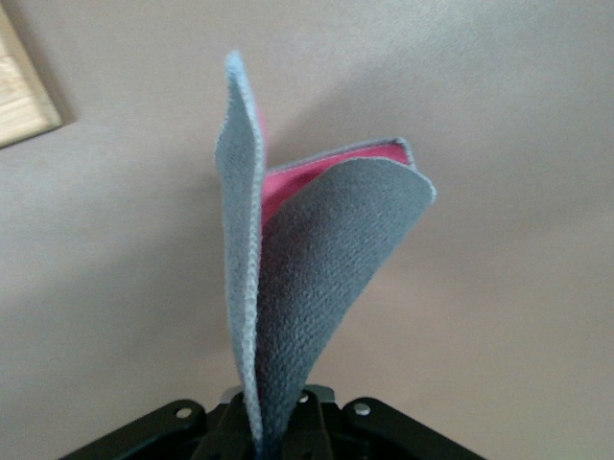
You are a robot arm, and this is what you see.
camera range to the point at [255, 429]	9.9 cm
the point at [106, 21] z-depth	22.0 cm
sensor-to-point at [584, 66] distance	23.7 cm
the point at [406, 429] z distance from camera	9.9 cm
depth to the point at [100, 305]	27.8 cm
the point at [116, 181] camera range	25.0 cm
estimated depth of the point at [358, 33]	22.7 cm
